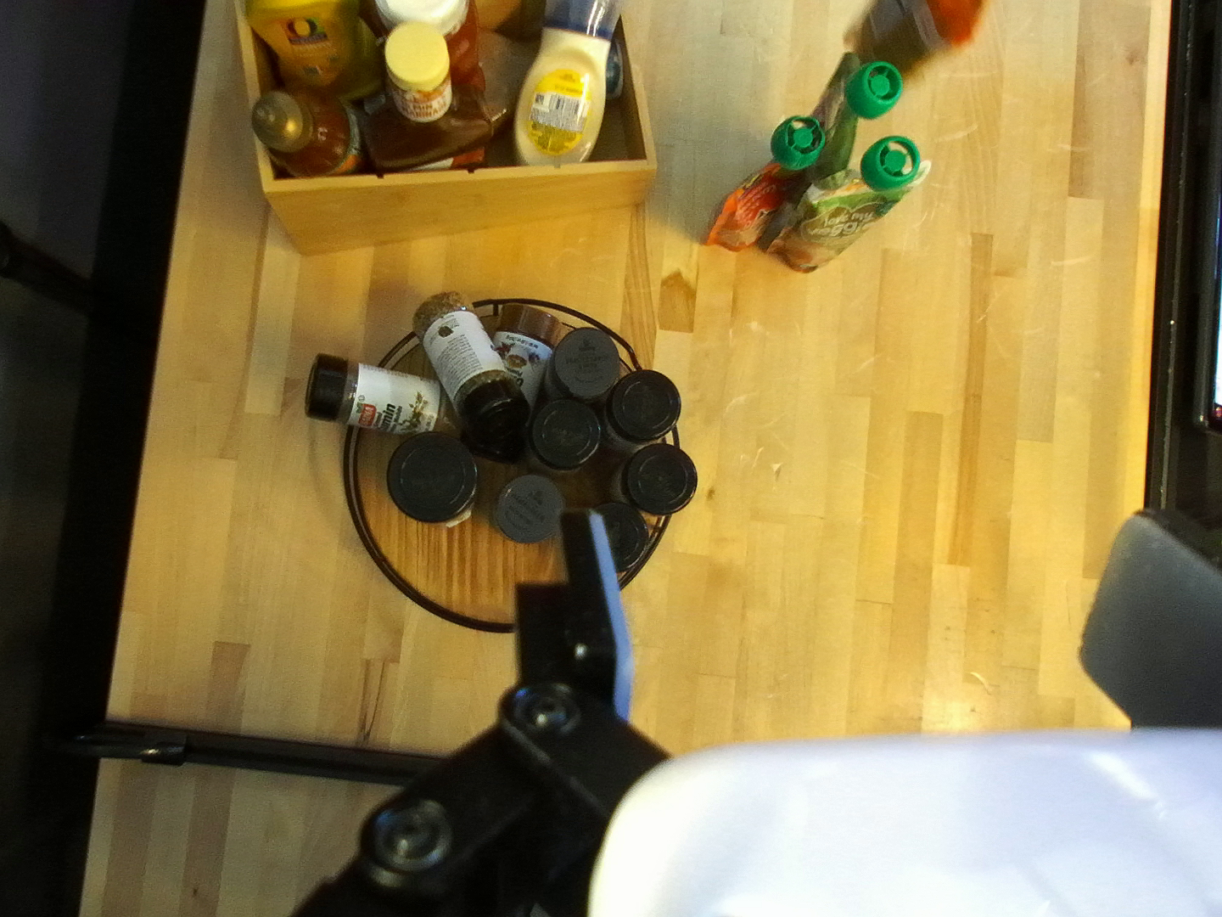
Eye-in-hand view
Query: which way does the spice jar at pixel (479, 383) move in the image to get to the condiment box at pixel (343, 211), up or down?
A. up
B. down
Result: A.
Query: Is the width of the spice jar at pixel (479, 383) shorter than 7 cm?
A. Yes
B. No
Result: A.
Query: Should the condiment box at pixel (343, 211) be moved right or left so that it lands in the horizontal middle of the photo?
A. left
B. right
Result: B.
